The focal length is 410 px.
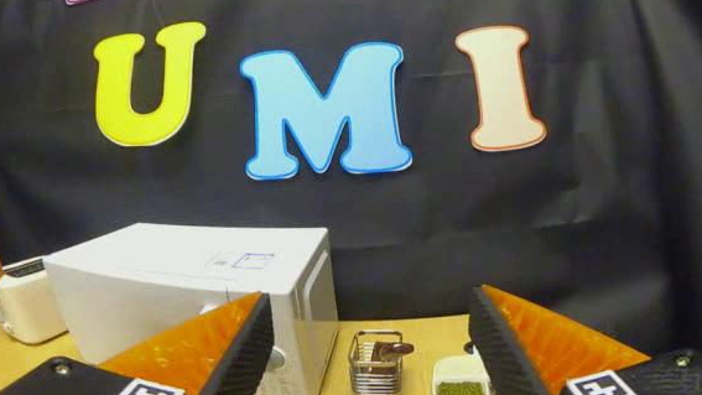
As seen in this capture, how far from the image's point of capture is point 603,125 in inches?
28.28

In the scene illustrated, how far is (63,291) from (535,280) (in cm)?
88.5

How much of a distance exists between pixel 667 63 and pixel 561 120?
0.29 meters

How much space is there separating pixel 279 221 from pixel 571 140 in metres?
0.65

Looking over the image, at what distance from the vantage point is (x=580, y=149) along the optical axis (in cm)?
74.2

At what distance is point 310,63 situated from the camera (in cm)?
77.8

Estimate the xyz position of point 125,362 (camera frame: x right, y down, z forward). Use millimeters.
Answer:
(-67, 60, 96)

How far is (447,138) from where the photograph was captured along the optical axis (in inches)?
30.57

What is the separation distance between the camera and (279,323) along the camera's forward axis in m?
0.45

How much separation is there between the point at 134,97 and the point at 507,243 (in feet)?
2.99

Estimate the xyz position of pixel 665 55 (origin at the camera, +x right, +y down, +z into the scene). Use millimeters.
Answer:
(661, -302, 578)

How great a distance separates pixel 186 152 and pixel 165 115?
0.11m

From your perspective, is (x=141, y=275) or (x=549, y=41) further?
(x=549, y=41)

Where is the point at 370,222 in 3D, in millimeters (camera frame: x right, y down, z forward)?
(40, 58, 804)

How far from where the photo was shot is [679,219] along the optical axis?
60.9 centimetres

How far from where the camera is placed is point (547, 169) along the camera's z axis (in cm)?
75.7

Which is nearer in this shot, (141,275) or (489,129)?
(141,275)

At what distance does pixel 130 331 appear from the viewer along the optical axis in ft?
1.55

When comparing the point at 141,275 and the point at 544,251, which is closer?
the point at 141,275

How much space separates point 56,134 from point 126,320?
0.67 m

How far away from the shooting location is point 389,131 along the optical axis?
0.79 meters
